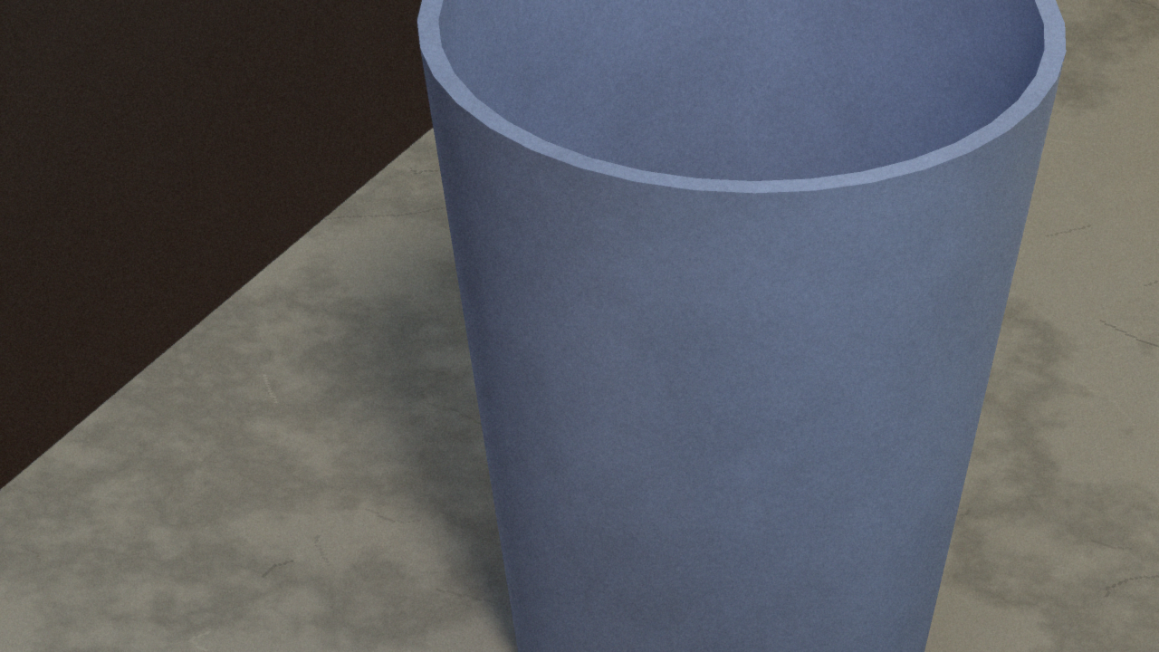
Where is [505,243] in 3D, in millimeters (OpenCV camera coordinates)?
(-10, -11, 535)

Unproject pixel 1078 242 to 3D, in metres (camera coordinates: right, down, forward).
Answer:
(0.091, -0.015, 0.706)

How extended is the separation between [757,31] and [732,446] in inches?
3.25

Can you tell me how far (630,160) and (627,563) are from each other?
0.07 meters

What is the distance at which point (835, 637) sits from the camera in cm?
57.0

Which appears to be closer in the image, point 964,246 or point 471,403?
point 964,246

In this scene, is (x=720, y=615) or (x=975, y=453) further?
(x=975, y=453)

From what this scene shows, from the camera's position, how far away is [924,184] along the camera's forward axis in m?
0.52

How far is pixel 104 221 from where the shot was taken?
3.566 feet

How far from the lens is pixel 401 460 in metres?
0.65

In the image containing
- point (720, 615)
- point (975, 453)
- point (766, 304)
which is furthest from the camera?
point (975, 453)

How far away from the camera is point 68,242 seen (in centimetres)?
107.4

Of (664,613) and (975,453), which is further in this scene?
(975,453)

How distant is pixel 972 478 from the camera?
64.5 cm

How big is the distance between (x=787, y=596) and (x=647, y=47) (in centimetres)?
9.0

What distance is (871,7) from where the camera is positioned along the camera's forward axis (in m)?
0.59

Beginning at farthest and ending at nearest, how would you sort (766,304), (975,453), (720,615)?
(975,453) > (720,615) > (766,304)

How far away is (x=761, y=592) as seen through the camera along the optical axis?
559 millimetres

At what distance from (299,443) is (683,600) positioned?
0.367ft

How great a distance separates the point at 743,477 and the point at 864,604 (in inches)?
1.44

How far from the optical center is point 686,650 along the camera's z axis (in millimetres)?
568

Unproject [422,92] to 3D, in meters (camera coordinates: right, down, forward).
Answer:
(-0.050, -0.074, 1.231)

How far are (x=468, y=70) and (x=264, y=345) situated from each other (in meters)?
0.12
